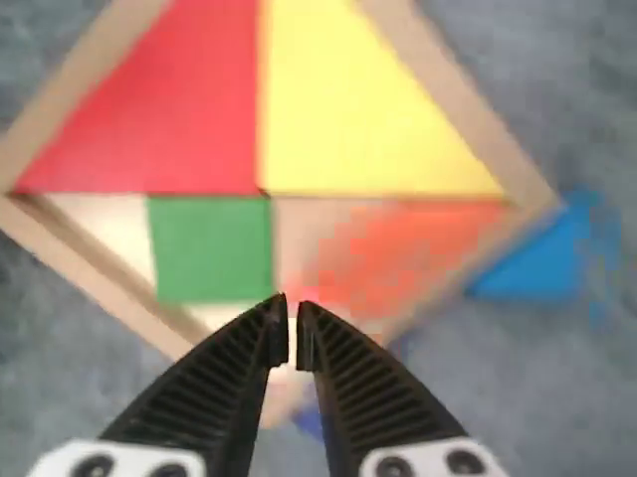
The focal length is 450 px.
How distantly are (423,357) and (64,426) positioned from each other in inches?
5.23

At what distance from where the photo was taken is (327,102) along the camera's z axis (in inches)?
4.66

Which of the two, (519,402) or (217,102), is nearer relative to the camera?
(217,102)

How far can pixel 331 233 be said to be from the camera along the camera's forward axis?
0.13 meters

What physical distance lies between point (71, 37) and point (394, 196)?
98 mm

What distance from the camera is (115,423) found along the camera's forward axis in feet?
0.26

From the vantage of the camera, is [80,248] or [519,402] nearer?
[80,248]

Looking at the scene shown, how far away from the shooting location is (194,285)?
0.442ft

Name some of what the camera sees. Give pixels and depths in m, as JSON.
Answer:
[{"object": "tray", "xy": [468, 100], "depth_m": 0.120}]

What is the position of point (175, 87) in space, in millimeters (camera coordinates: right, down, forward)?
(-36, -38, 120)

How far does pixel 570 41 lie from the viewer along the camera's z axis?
0.403 feet

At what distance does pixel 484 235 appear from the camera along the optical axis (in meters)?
0.13

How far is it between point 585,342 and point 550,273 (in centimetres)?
3.8

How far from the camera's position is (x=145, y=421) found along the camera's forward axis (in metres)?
0.08

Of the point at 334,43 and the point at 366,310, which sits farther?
the point at 366,310

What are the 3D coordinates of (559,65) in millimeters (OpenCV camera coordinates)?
(68, -46, 125)

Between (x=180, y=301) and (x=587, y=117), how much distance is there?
13.0 centimetres

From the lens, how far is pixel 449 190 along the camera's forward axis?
12.6cm
